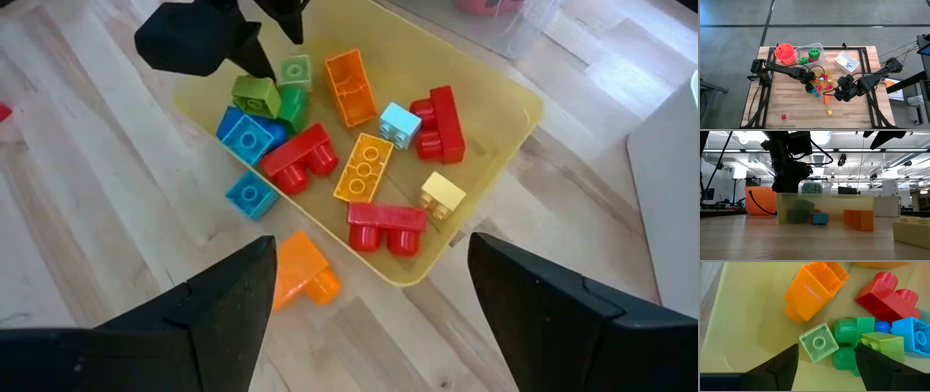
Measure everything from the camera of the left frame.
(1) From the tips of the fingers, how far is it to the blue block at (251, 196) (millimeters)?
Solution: 231
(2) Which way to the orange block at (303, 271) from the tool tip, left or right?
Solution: left
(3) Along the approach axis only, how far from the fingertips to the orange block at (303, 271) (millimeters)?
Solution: 145
